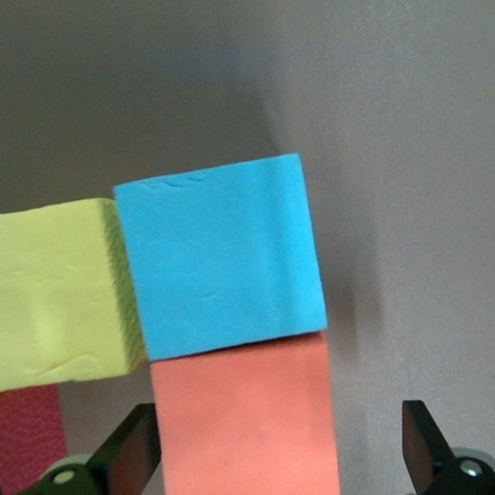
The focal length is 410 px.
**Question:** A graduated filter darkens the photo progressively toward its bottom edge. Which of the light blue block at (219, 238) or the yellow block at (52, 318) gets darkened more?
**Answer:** the yellow block

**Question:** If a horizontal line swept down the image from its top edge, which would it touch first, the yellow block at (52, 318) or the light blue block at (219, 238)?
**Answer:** the light blue block

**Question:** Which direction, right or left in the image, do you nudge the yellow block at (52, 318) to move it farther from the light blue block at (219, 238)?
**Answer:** left

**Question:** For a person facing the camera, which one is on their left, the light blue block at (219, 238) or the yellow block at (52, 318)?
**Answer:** the light blue block

